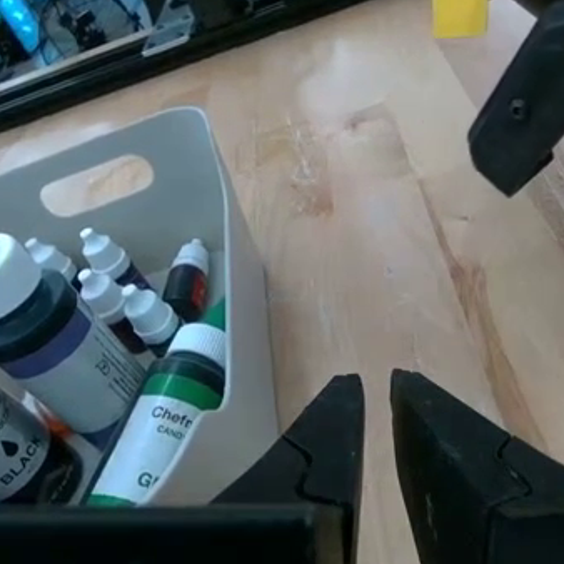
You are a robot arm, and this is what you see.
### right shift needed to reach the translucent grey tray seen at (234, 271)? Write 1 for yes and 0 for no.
0

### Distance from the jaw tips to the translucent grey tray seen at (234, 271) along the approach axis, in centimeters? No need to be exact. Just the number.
9

